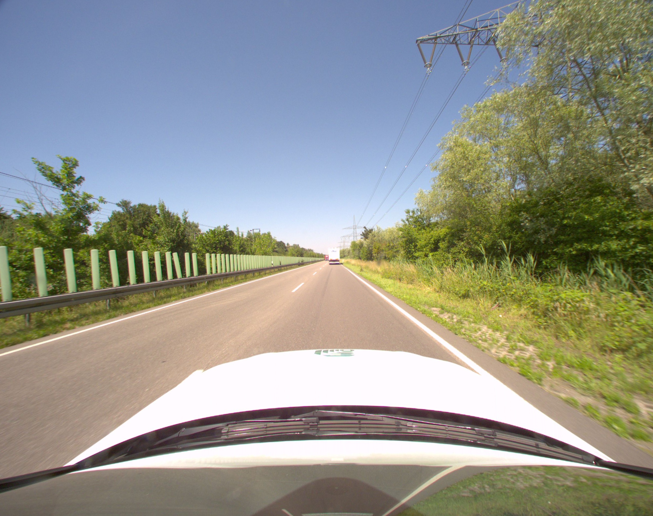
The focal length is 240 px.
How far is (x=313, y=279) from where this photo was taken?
58.5 ft

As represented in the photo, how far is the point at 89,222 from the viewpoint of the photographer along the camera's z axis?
10307 mm

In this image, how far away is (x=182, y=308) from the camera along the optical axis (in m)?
7.91

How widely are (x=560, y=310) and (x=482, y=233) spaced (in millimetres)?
9812

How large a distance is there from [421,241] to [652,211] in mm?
13520

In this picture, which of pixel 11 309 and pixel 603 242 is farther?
pixel 603 242

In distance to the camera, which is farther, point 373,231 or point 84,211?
point 373,231

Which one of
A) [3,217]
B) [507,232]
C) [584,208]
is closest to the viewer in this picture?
[584,208]

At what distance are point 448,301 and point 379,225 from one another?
118 ft

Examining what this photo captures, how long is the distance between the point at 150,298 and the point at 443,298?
11135mm

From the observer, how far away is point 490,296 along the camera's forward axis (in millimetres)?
7381

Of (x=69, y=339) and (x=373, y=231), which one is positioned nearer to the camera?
(x=69, y=339)

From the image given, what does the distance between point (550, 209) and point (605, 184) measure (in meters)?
2.72

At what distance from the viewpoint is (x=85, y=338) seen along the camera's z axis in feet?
16.2

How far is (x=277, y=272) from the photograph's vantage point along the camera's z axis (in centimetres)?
2749

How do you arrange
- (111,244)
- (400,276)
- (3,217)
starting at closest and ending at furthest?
(111,244), (400,276), (3,217)

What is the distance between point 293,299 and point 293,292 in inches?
70.0

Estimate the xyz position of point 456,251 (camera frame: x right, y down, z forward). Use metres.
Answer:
(6.89, -0.26, 13.41)

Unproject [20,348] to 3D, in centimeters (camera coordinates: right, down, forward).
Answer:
(-582, 169, 457)

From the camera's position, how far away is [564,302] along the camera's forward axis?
4.80 meters

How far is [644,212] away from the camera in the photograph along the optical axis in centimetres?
644

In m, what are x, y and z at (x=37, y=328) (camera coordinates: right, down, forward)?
(-6.75, 1.64, 5.62)

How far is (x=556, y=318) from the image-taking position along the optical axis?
15.3 ft
